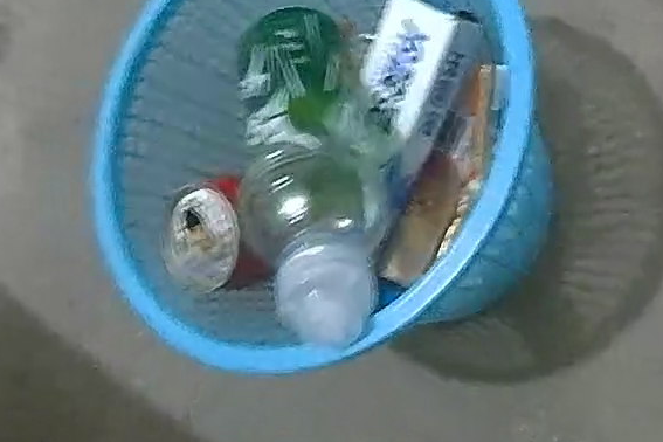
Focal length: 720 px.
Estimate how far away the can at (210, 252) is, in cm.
39.8
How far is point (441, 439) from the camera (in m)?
0.501
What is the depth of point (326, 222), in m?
0.302
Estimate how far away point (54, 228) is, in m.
0.759
